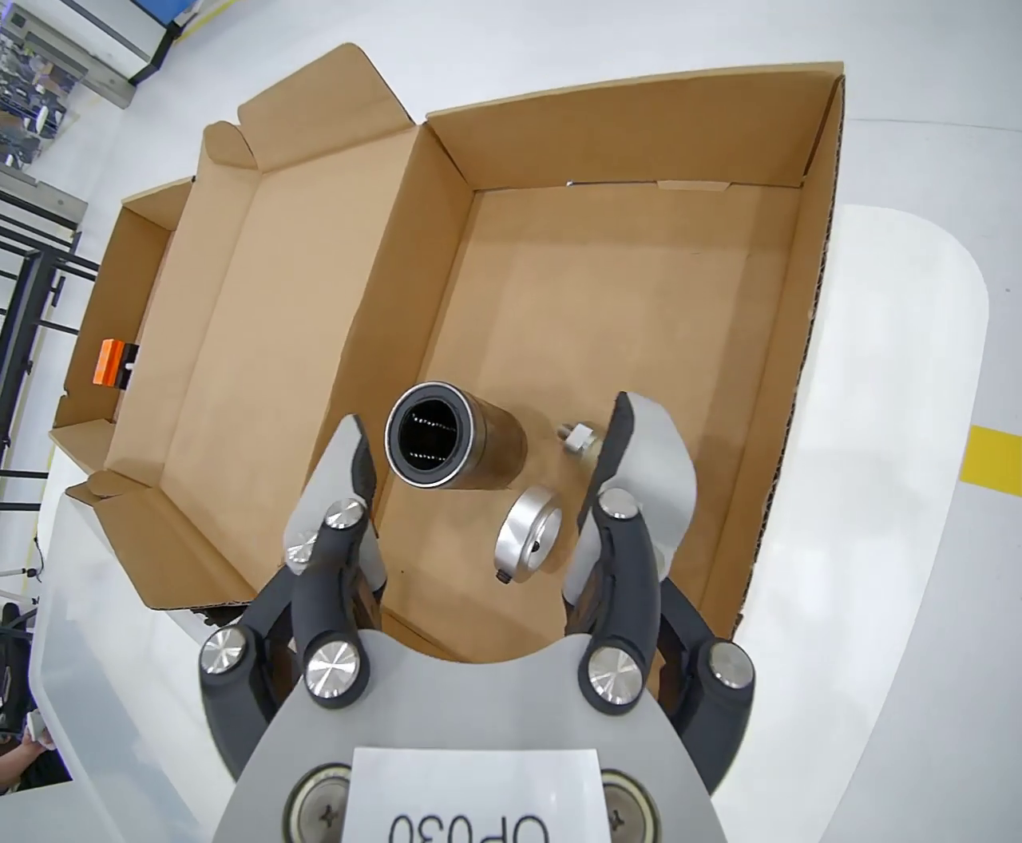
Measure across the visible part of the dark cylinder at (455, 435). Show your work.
Physical span ≈ 4.7 cm
Edges: (454, 488), (457, 388)
Span in pixels = sqrt((457 - 454)^2 + (488 - 388)^2) = 100 px
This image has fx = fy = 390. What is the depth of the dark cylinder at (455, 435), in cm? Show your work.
Distance = focal length * physical span / span in pixels = 390 * 4.7 / 100 = 18.3 cm
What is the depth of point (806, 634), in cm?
15.9
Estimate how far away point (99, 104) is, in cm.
359.3
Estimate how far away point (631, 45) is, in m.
0.852
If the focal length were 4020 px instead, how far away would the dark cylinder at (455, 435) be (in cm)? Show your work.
Distance = focal length * physical span / span in pixels = 4020 * 4.7 / 100 = 188.9 cm
